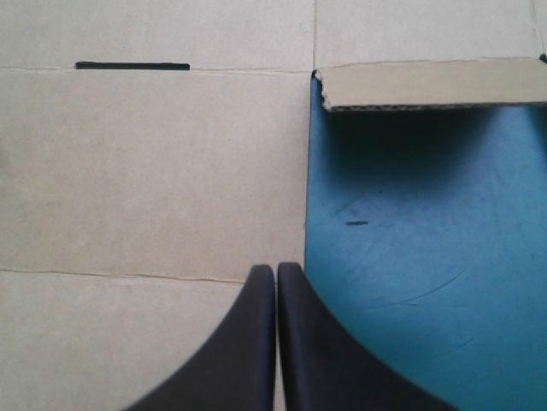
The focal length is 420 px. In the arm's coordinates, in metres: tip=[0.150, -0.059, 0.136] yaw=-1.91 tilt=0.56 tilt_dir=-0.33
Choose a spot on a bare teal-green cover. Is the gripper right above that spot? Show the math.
Bare teal-green cover: pixel (427, 256)
Where the gripper would land: (276, 286)
Gap right in the picture: about 0.064 m
Gap up in the picture: about 0.010 m
Picture right, in the arm's axes = (cos(yaw), sin(yaw)) = (cos(-1.91), sin(-1.91)) = (-0.333, -0.943)
Picture up, in the arm's axes = (-sin(yaw), cos(yaw)) = (0.943, -0.333)
Move = gap right * picture right + gap up * picture up = 0.064 * (-0.333, -0.943) + 0.010 * (0.943, -0.333) = (-0.012, -0.064) m
Target = tip + move = (0.150, -0.059) + (-0.012, -0.064) = (0.138, -0.123) m
Distance to move = sqrt((-0.012)^2 + (-0.064)^2) = 0.065 m
Lined up (within 0.02 m)? 0.065 >= 0.02, so no
